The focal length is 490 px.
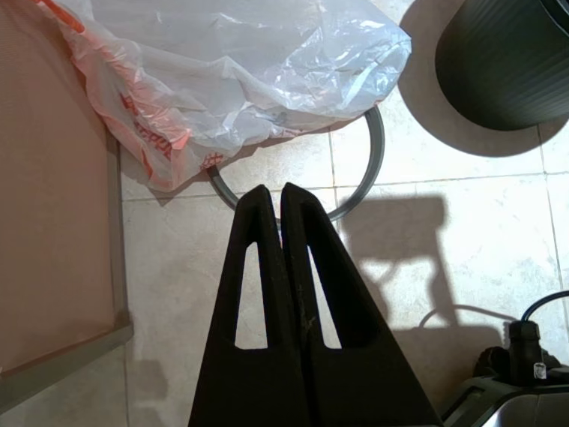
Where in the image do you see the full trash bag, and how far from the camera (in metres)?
(232, 58), 0.554 metres

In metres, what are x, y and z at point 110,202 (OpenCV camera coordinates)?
(-0.222, -0.014, 0.604)

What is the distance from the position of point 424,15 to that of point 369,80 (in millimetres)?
189

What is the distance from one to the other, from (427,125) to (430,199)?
0.110 meters

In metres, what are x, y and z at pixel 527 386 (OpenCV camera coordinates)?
(0.217, 0.156, 0.462)

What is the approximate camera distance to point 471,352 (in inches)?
27.38

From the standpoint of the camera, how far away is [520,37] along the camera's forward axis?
0.526 metres

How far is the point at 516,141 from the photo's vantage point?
74.8cm

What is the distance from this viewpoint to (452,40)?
67.7cm

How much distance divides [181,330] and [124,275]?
0.107 m

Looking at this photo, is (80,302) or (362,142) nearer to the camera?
(80,302)

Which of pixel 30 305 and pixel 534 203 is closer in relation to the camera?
pixel 30 305

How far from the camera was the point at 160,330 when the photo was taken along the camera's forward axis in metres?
0.650

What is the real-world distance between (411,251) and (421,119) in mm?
192

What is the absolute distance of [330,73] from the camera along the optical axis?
2.042 feet

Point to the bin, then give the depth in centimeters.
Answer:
(547, 44), 50.0 centimeters

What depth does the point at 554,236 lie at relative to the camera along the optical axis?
73.3cm

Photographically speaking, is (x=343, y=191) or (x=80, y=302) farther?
(x=343, y=191)

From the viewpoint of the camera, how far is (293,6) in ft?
2.050
